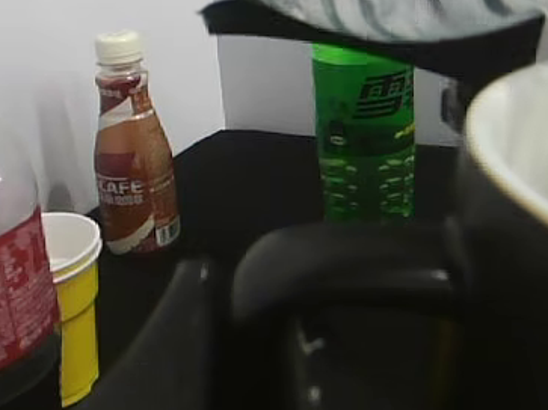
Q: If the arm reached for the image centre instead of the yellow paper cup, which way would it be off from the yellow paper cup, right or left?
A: right
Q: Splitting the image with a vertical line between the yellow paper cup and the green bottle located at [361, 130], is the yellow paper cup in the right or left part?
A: left
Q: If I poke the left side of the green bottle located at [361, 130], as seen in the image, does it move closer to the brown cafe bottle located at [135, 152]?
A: no
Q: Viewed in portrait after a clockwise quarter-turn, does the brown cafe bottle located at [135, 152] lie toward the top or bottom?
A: top
